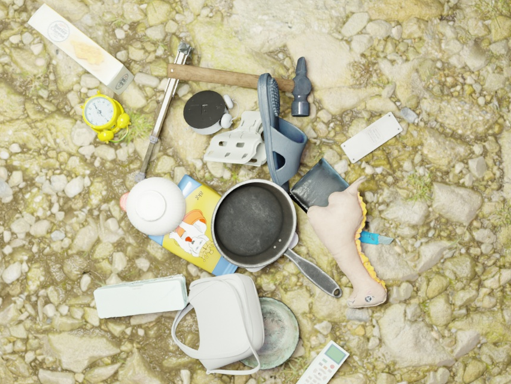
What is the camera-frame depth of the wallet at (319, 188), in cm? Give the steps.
Edges: (299, 206), (336, 171)
True size across the line of sight ≈ 11.3 cm
Apparent size = √((336 − 299)² + (206 − 171)²) = 51 px
Focal length ≈ 550 px
Distance from the camera = focal length × true size ÷ apparent size = 550 × 11.3 ÷ 51 = 121.9 cm
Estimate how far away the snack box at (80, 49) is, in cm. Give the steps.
Edges: (35, 12), (128, 86)
True size across the line of sight ≈ 25.1 cm
Apparent size = √((128 − 35)² + (86 − 12)²) = 119 px
Distance from the camera = focal length × true size ÷ apparent size = 550 × 25.1 ÷ 119 = 116.0 cm
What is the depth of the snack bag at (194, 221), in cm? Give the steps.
Edges: (150, 235), (221, 275)
True size across the line of sight ≈ 17.3 cm
Apparent size = √((221 − 150)² + (275 − 235)²) = 81 px
Distance from the camera = focal length × true size ÷ apparent size = 550 × 17.3 ÷ 81 = 117.5 cm
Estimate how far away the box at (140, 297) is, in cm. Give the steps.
Edges: (95, 304), (187, 291)
True size across the line of sight ≈ 19.8 cm
Apparent size = √((187 − 95)² + (304 − 291)²) = 93 px
Distance from the camera = focal length × true size ÷ apparent size = 550 × 19.8 ÷ 93 = 117.1 cm
